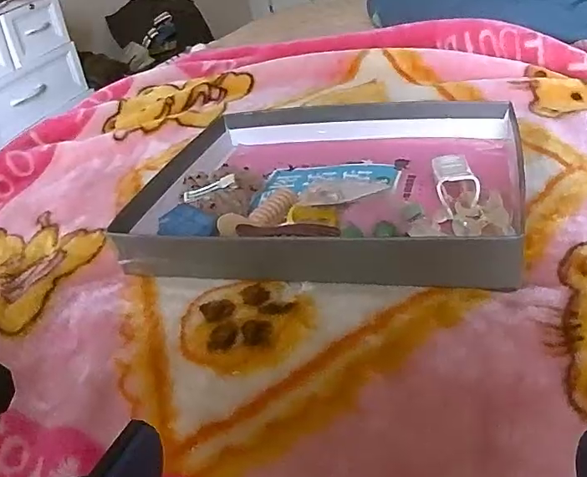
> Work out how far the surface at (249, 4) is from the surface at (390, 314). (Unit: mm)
About 3646 mm apart.
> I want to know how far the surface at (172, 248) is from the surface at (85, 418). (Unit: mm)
Best guess: 140 mm.
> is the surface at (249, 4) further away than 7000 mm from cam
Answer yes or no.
no
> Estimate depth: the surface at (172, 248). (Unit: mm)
Approximately 368 mm.
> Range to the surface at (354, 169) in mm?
I'd estimate 453 mm.
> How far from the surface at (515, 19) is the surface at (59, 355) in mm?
approx 637 mm
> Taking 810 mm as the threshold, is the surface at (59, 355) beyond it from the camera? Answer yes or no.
no
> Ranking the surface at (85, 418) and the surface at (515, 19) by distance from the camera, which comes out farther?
Looks like the surface at (515, 19).
